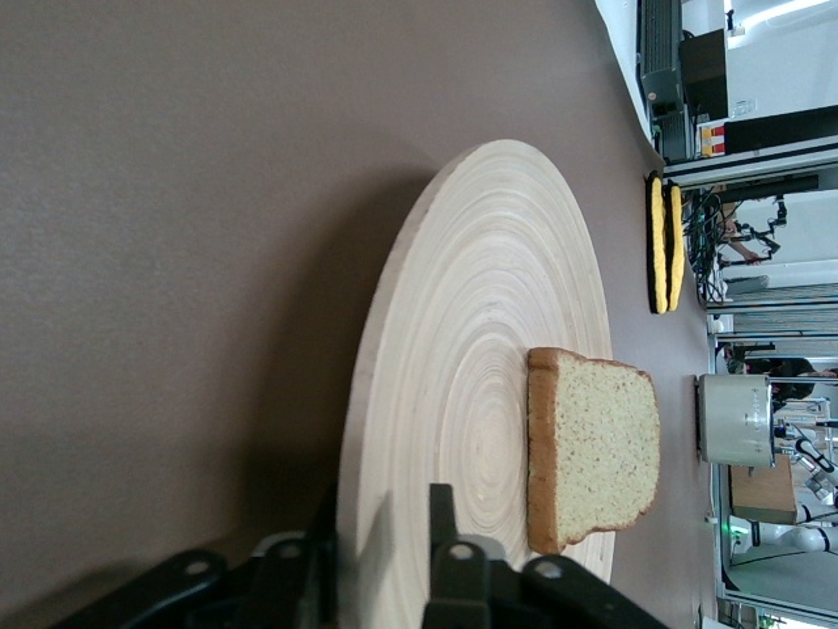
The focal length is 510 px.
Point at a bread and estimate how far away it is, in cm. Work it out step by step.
Position in the image: (595, 425)
Endpoints: (593, 359), (593, 531)
Apparent size = 531 - 359 = 172 px
True size ≈ 10.4 cm
Depth = focal length × true size / apparent size = 510 × 10.4 / 172 = 30.8 cm
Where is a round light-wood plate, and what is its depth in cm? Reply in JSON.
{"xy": [490, 278], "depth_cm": 24.4}
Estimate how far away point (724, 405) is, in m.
1.380
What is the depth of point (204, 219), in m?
0.139
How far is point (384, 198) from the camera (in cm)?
21.1
